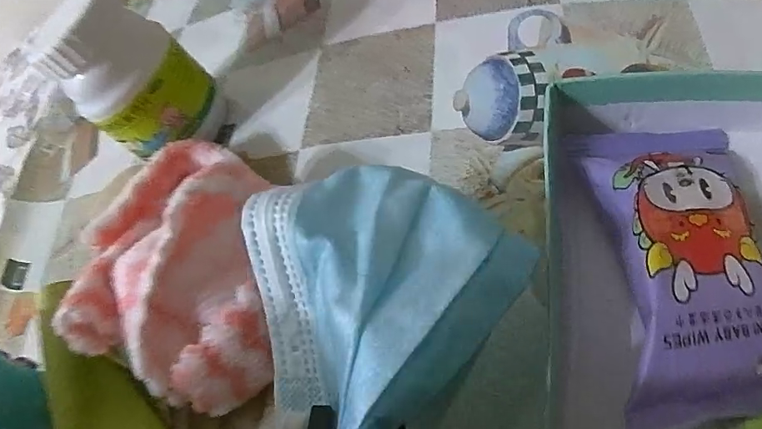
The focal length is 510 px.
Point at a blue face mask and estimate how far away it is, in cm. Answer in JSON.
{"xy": [383, 275], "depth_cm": 10.7}
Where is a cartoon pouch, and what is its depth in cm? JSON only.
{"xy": [716, 354], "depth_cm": 11.1}
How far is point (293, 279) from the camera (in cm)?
12.4
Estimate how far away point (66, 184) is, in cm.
31.5
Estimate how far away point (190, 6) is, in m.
0.336
